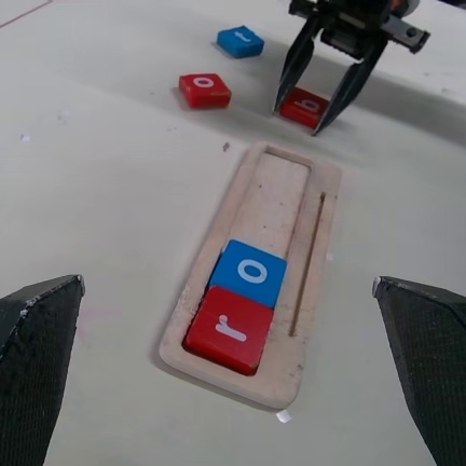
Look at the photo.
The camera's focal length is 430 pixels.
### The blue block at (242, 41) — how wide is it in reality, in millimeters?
Looks like 38 millimeters.

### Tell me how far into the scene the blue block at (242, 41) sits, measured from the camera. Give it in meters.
Close to 0.348 meters.

